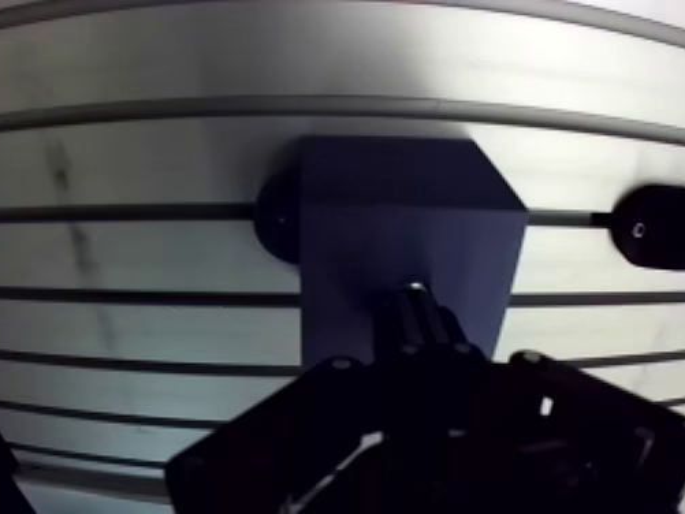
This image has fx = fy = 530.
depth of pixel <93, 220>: 0.236 metres
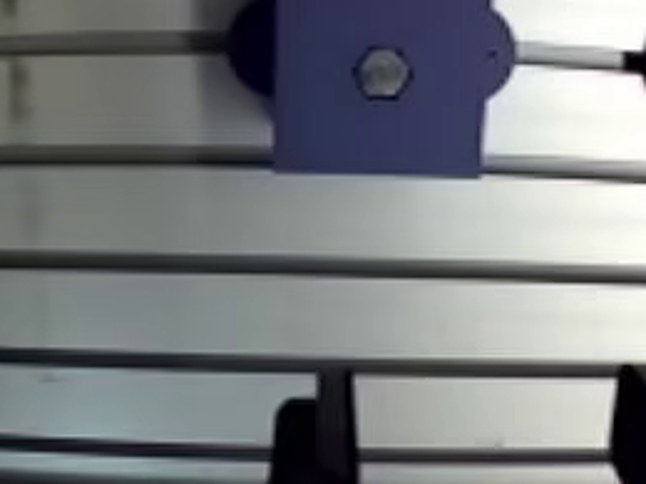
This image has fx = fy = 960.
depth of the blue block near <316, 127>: 0.335 metres
